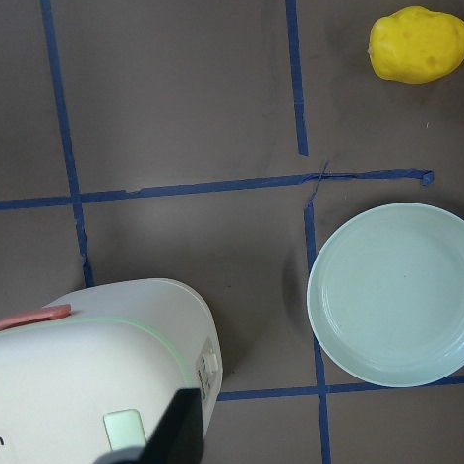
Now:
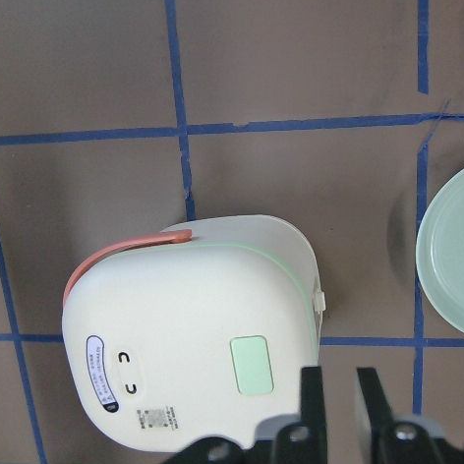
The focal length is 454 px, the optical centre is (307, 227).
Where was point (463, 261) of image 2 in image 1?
[354, 310]
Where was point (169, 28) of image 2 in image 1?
[57, 102]
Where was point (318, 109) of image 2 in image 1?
[207, 174]
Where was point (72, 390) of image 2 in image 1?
out of view
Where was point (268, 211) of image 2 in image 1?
[165, 273]
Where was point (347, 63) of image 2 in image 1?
[231, 131]
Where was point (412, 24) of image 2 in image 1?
[288, 94]
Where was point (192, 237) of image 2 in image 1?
[71, 311]
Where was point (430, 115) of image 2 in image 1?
[311, 176]
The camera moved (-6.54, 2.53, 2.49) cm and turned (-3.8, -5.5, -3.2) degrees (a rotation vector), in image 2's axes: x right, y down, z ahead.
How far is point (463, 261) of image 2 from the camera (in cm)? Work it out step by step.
Match in image 1: (354, 310)
Lens distortion: small
With the camera's turn undone = (354, 310) rotated by (3.8, 5.5, 3.2) degrees = (394, 284)
Disparity in x = 394 - 463 = -69 px
Pixels from centre = 394 - 307 = 87 px
Depth = (focal length * move right - pixels from centre * move ahead) / disparity = (454 * (-6.54) - 87 * 2.49) / (-69) = (-2969.16 - 216.63) / (-69) = -3185.79 / (-69) = 46.2 cm
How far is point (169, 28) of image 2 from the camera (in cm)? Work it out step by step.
Match in image 1: (57, 102)
Lens distortion: small
With the camera's turn undone = (57, 102) rotated by (3.8, 5.5, 3.2) degrees = (114, 63)
Disparity in x = 114 - 169 = -55 px
Pixels from centre = 114 - 307 = -193 px
Depth = (focal length * move right - pixels from centre * move ahead) / disparity = (454 * (-6.54) - (-193) * 2.49) / (-55) = (-2969.16 - (-480.57)) / (-55) = -2488.59 / (-55) = 45.2 cm
